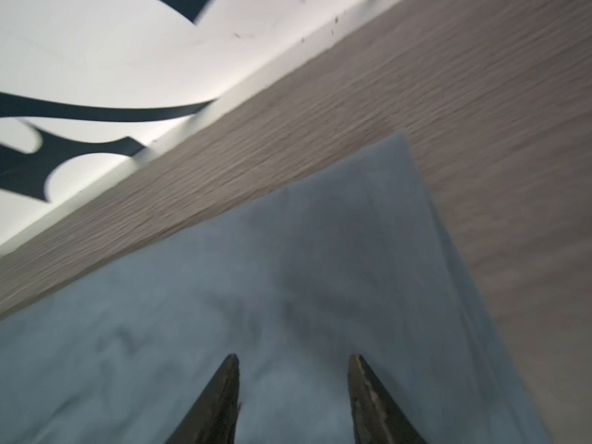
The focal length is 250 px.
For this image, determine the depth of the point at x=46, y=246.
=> 0.210 meters
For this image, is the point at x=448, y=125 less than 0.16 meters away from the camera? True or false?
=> true
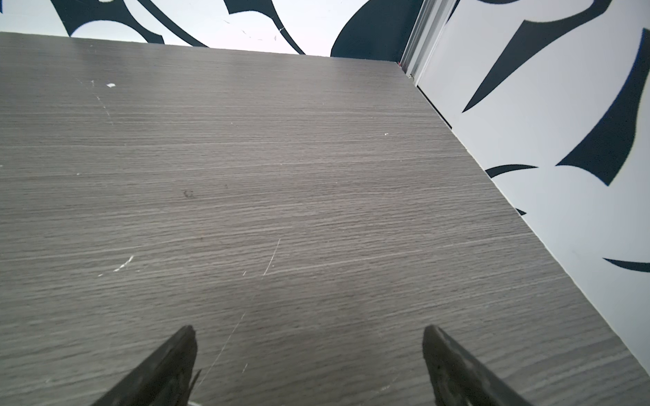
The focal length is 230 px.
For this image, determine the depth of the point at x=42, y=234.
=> 0.139 meters
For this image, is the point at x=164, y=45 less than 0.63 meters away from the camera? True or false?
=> true
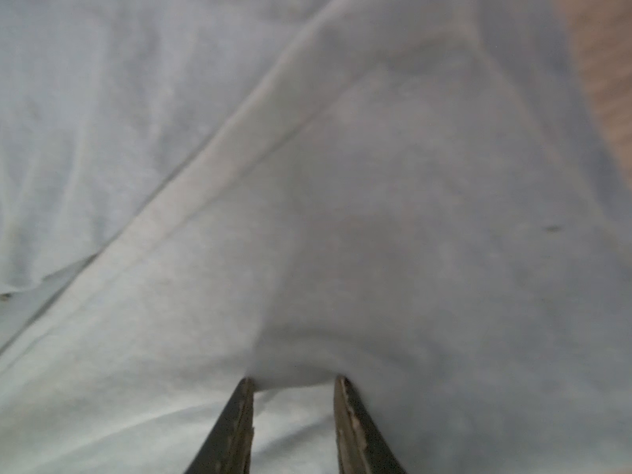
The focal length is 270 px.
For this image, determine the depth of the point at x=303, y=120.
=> 0.087 meters
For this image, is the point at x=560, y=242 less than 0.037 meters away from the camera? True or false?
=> false
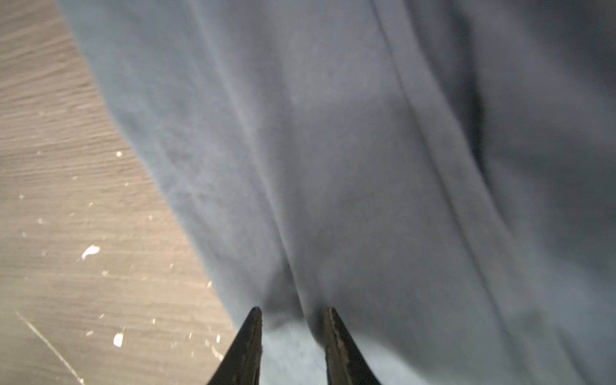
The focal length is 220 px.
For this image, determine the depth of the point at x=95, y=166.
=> 0.111 meters
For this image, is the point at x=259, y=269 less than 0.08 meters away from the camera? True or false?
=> false
